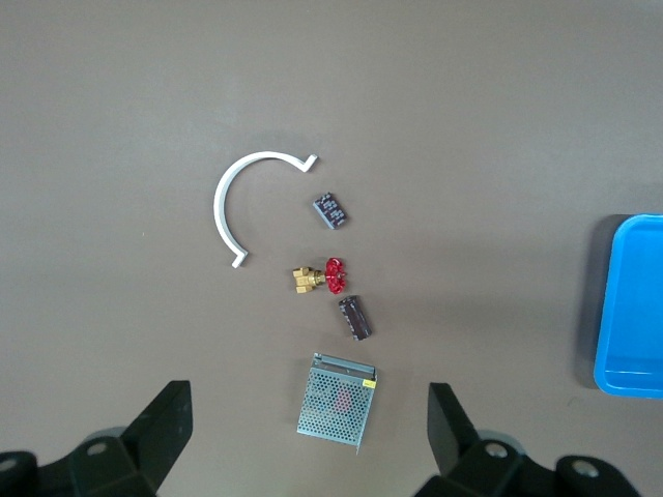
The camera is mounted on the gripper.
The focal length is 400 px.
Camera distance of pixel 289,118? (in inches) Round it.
It's 23in away.
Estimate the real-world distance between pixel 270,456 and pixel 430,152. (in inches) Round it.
Close to 21in.
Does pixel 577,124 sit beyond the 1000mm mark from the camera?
Nope.
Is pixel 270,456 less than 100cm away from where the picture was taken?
Yep.
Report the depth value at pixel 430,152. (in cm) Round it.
57cm, roughly.
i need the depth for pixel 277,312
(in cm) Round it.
Depth: 62cm.
